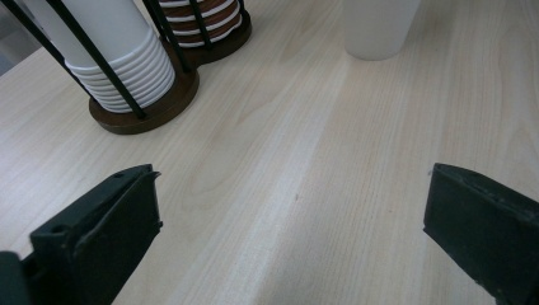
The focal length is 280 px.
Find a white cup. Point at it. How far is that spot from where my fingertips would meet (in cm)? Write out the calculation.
Where the fingertips would meet: pixel (293, 171), depth ~ 11.4 cm
White cup: pixel (379, 19), depth ~ 22.0 cm
Ahead = object depth - fingertip depth = 22.0 - 11.4 = 10.6 cm
Right of the fingertips ~ 7.9 cm
Down from the fingertips ~ -11.4 cm
Total distance = sqrt(ahead**2 + right**2 + down**2) = sqrt(10.6**2 + 7.9**2 + (-11.4)**2) = 17.5 cm
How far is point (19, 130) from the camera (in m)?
0.272
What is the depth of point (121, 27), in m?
0.200
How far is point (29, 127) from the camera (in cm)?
27.2
